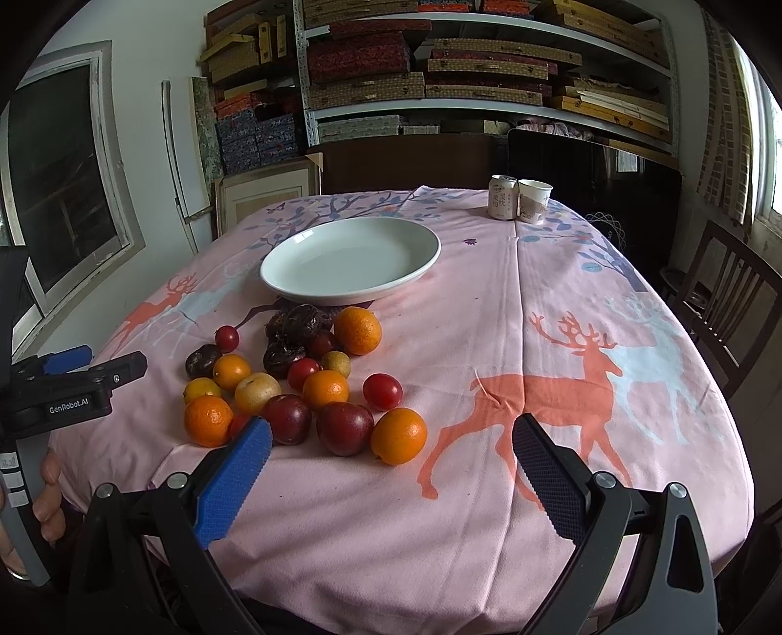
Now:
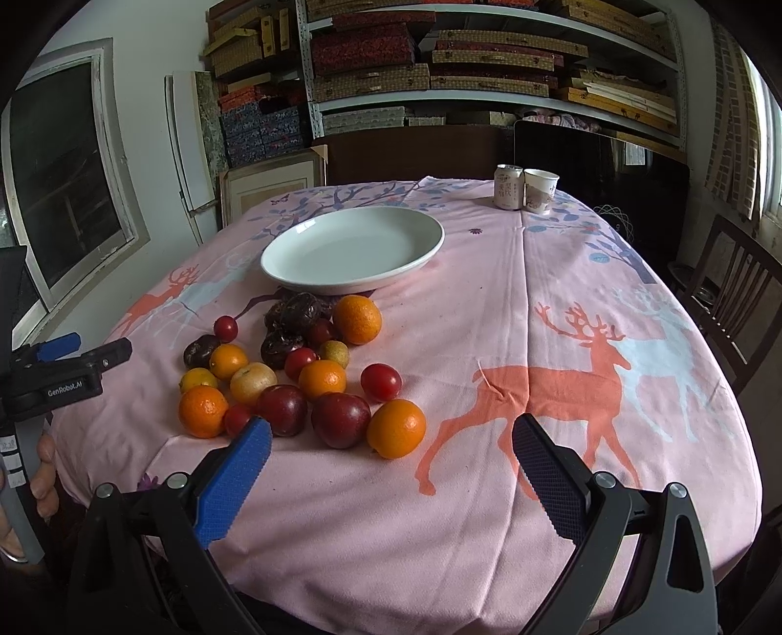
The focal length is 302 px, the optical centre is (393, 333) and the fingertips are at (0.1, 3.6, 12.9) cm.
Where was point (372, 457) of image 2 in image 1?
[376, 463]
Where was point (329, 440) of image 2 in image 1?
[334, 448]
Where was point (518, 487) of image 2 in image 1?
[515, 489]
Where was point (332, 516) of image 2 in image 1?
[338, 521]
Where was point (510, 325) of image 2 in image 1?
[505, 334]
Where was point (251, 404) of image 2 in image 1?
[256, 413]
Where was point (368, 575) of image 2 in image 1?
[375, 575]
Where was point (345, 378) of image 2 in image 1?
[348, 388]
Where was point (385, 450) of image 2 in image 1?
[388, 457]
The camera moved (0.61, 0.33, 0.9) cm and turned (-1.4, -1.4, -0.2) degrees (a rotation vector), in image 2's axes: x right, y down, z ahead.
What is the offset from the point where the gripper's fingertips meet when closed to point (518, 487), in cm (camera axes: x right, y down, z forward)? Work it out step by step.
Match in image 1: (515, 489)
Lens distortion: too large to triangulate
Estimated depth ~ 15.7 cm
Right of the camera ~ 7.7 cm
Down from the camera ~ 9.5 cm
From the fingertips = (right, down, depth) - fingertips = (7.7, 9.5, 15.7) - (0.1, 3.6, 12.9) = (7.6, 5.9, 2.8) cm
Would closing now pinch that exact spot? no
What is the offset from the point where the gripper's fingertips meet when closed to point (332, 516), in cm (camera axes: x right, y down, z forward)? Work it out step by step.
Match in image 1: (338, 521)
Lens distortion: significant, but it mostly cancels in the depth
With the camera's turn undone = (338, 521) rotated by (1.4, 1.4, 0.2) degrees = (346, 510)
Shift in x = 346 - 332 = 14 px
Pixels from centre = 346 - 393 = -47 px
Depth = (focal length * move right - pixels from centre * move ahead) / shift = (302 * 0.61 - (-47) * 0.9) / 14 = (184.22 - (-42.3)) / 14 = 226.52 / 14 = 16.2 cm
Right of the camera ~ -3.8 cm
Down from the camera ~ 11.6 cm
From the fingertips = (right, down, depth) - fingertips = (-3.8, 11.6, 16.2) - (0.1, 3.6, 12.9) = (-3.9, 8.0, 3.3) cm
Would closing now pinch that exact spot? no
